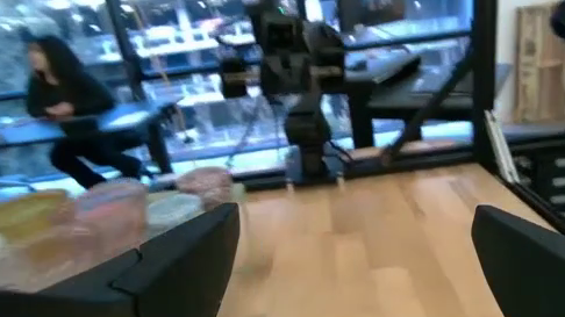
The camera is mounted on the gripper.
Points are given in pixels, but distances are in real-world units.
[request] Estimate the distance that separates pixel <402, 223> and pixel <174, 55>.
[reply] 307.4 centimetres.
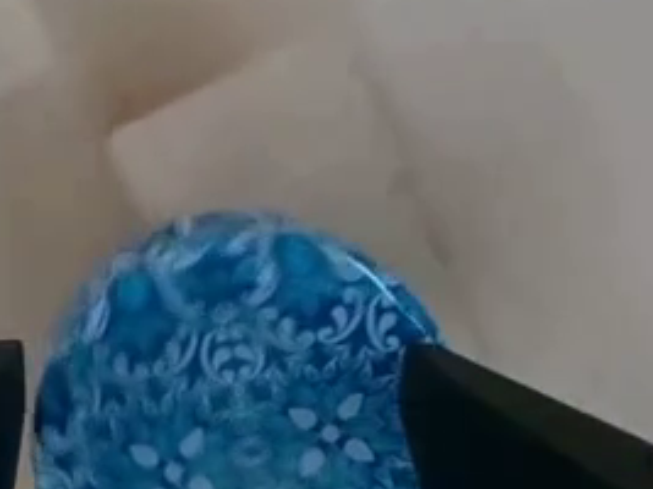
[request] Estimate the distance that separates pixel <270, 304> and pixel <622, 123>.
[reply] 7.7 centimetres.
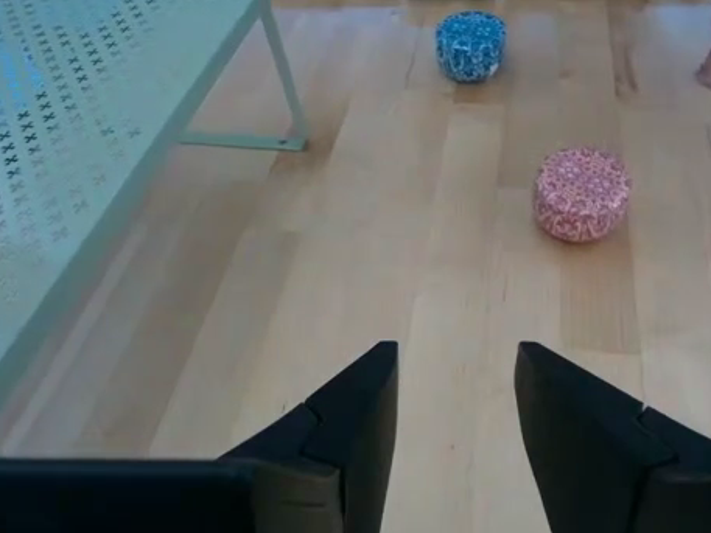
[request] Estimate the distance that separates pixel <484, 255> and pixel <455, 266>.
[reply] 2.3 centimetres.
